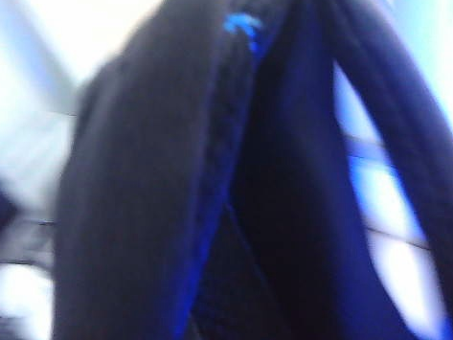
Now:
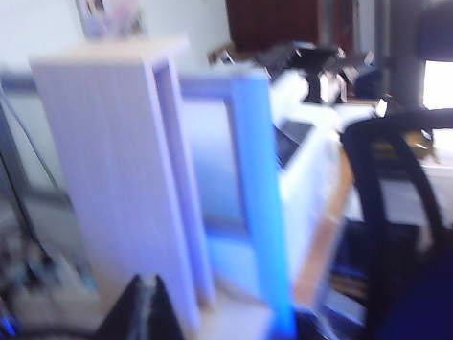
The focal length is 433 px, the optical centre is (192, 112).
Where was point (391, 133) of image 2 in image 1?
out of view
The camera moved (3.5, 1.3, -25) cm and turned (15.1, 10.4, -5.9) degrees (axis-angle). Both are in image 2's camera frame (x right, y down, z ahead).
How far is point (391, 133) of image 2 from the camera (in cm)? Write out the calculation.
Same point in image 1: out of view, so can't triangulate
Estimated depth ≈ 87.2 cm
